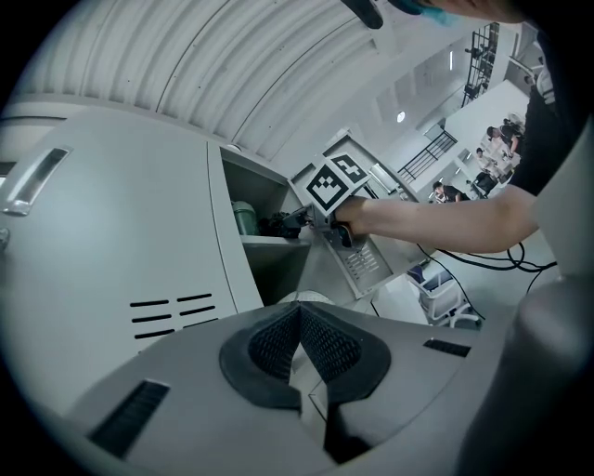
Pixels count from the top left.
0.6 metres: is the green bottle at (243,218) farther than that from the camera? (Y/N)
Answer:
N
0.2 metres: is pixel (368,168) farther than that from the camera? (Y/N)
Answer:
Y
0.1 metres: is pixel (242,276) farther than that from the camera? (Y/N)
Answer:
Y
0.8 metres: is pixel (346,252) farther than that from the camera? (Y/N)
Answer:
N
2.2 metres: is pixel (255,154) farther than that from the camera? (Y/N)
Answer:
N
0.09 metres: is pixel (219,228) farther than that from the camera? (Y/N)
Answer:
Y
